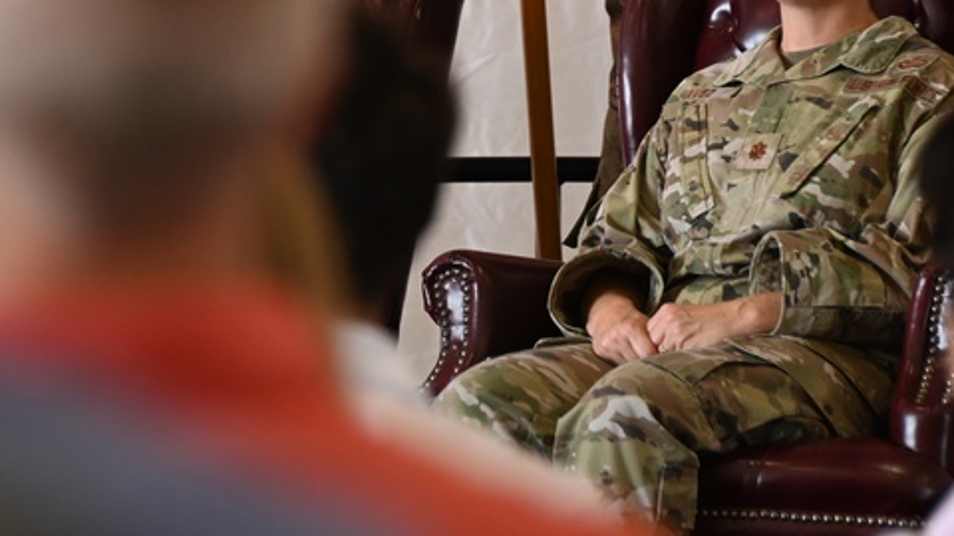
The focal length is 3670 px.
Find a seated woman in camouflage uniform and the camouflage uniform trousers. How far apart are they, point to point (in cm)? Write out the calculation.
Seated woman in camouflage uniform: pixel (756, 211), depth: about 429.3 cm
Camouflage uniform trousers: pixel (660, 411), depth: about 399.6 cm
Difference in the image plane: about 24.0 cm
Depth difference = 429.3 - 399.6 = 29.7 cm
Straight-line distance = sqrt(difference in the image plane^2 + depth difference^2) = sqrt(24.0^2 + 29.7^2) = 38.2 cm
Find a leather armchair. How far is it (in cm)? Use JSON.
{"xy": [722, 18], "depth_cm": 468.8}
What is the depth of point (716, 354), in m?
4.090
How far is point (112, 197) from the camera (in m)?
2.054
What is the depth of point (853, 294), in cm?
414.4
